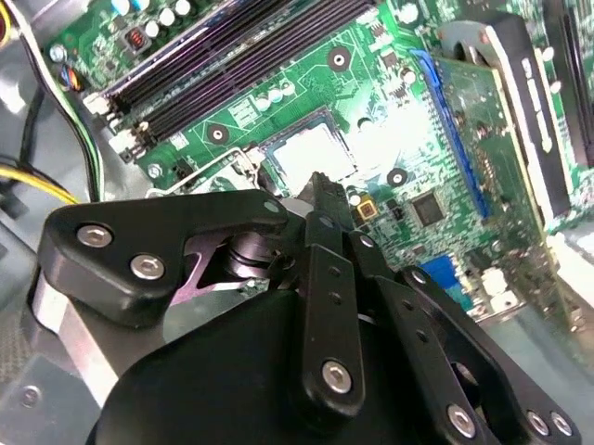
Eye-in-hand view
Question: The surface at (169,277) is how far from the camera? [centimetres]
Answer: 7.2

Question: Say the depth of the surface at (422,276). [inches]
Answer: 4.8

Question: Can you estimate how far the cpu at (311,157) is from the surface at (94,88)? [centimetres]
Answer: 11.8

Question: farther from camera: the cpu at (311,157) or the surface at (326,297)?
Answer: cpu at (311,157)

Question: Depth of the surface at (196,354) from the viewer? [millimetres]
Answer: 63

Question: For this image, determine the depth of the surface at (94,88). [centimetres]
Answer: 18.7

